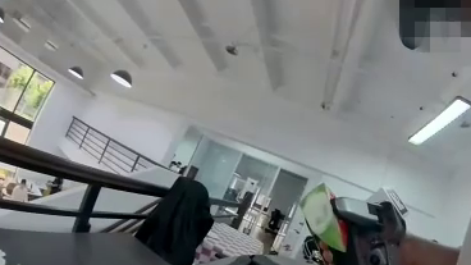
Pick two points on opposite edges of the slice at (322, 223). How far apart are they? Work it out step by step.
Actual size ≈ 7.6 cm
Edge pixels: (312, 190), (329, 246)
Size in pixels = √((329 - 312)² + (246 - 190)²) = 59 px
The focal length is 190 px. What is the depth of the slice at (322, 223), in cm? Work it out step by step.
Distance from the camera = focal length · actual size / size in pixels = 190 · 7.6 / 59 = 24.5 cm
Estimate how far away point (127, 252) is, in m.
0.689
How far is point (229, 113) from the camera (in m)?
3.992
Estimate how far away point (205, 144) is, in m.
5.064
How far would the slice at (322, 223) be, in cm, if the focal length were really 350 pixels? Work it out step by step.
Distance from the camera = focal length · actual size / size in pixels = 350 · 7.6 / 59 = 45.1 cm
